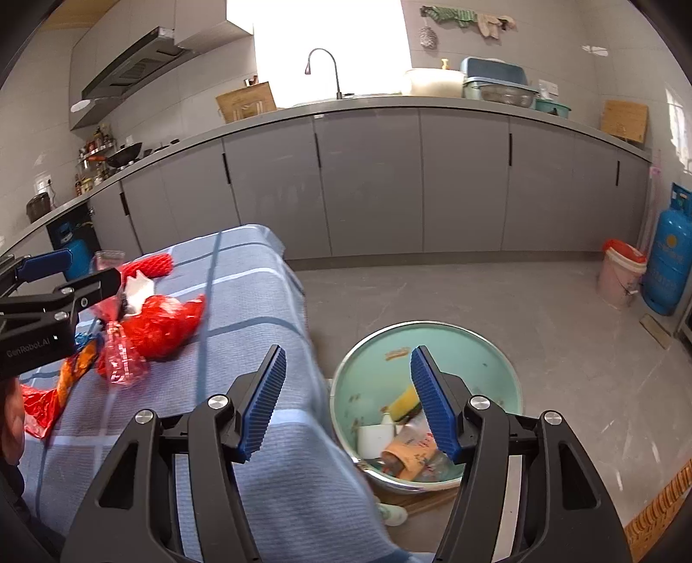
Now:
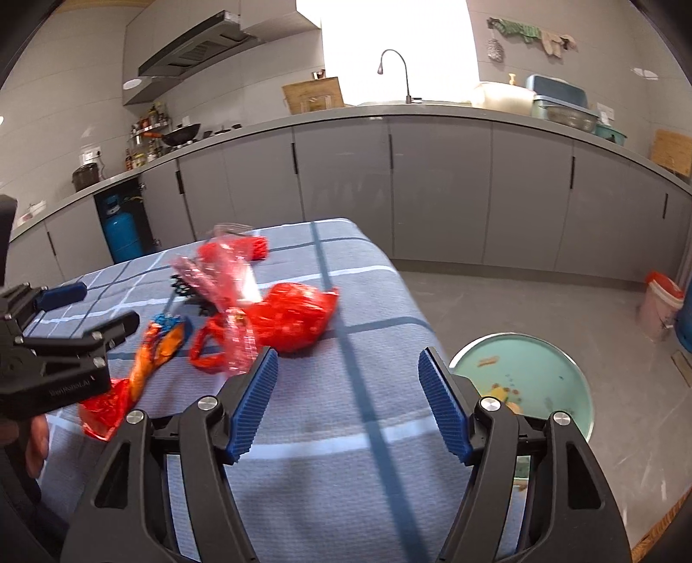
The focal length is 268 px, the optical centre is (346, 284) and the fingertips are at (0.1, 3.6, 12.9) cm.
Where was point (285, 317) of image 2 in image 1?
[150, 326]
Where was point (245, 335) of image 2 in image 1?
[120, 345]
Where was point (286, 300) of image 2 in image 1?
[149, 311]
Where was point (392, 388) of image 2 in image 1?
[224, 386]
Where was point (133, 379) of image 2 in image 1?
[59, 389]
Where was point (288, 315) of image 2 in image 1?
[151, 324]
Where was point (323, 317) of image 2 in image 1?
[175, 323]
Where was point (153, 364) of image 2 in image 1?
[73, 376]
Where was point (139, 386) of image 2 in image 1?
[64, 394]
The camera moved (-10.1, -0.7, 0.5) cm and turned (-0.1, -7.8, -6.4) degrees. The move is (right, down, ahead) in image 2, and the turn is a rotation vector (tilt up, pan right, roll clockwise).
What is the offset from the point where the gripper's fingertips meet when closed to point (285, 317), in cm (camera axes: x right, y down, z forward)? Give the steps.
In image 1: (150, 326)
Lens distortion: too large to triangulate
Estimated depth ≈ 20.4 cm
Right of the camera = (x - centre x) * depth / focal length = (285 - 346) * 20.4 / 268 = -4.6 cm
Down from the camera = (y - centre y) * depth / focal length = (317 - 284) * 20.4 / 268 = 2.5 cm
From the fingertips = (right, down, depth) - fingertips = (-4.6, 2.5, 20.4) - (0.1, 3.6, 12.9) = (-4.7, -1.1, 7.5) cm
Between the fingers? no
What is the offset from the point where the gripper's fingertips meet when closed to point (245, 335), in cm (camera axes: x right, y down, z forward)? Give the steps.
In image 1: (120, 345)
Lens distortion: too large to triangulate
Estimated depth ≈ 18.1 cm
Right of the camera ≈ -7.3 cm
Down from the camera ≈ 3.7 cm
From the fingertips = (right, down, depth) - fingertips = (-7.3, 3.7, 18.1) - (0.1, 3.6, 12.9) = (-7.4, 0.1, 5.2) cm
Between the fingers? no
